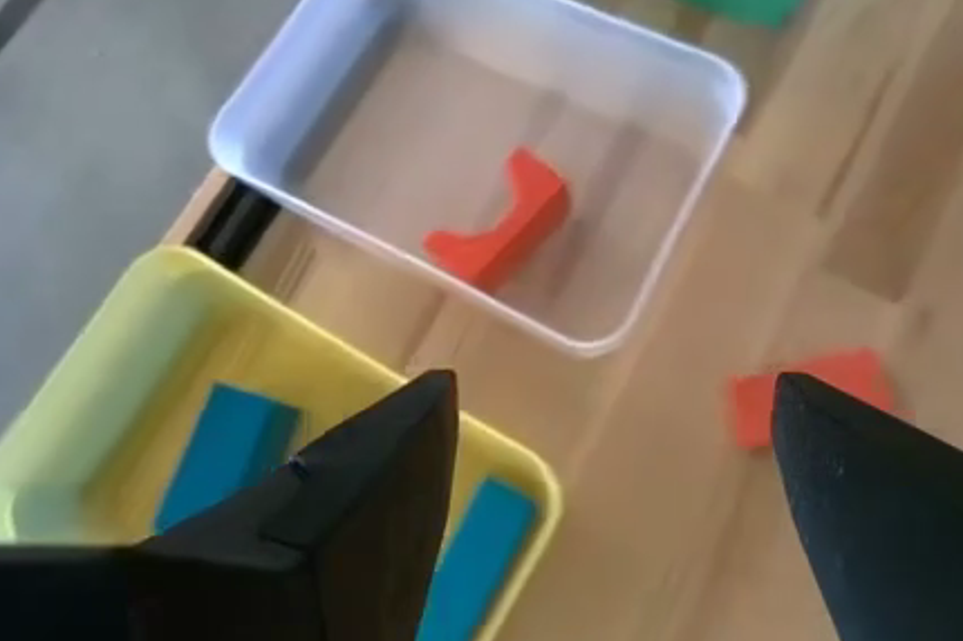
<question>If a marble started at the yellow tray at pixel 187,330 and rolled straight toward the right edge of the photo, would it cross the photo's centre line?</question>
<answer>Yes</answer>
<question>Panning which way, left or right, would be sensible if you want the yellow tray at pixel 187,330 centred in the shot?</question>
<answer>Left</answer>
